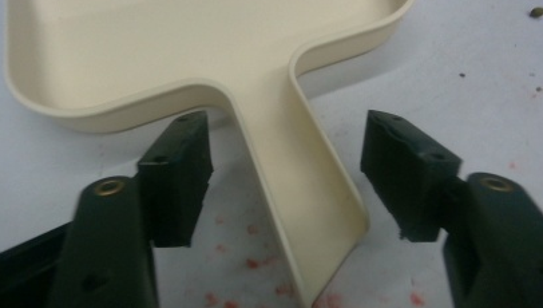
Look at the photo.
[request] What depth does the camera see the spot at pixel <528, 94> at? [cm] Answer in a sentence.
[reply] The z-distance from the camera to the spot at pixel <528, 94> is 12.6 cm.
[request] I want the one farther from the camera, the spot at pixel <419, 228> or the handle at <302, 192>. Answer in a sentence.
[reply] Depth comparison of the spot at pixel <419, 228> and the handle at <302, 192>: the farther is the handle at <302, 192>.
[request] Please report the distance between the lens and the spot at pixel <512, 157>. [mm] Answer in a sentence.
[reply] Seen from the camera, the spot at pixel <512, 157> lies at a depth of 115 mm.
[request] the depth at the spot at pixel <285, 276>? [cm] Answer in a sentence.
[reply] Looking through the camera, the spot at pixel <285, 276> is about 9.9 cm away.
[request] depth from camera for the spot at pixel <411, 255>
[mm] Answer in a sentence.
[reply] Measured from the camera, the spot at pixel <411, 255> is 101 mm away.
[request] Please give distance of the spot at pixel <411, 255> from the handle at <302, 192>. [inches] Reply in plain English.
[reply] Straight-line distance, the spot at pixel <411, 255> to the handle at <302, 192>: 1.7 in.
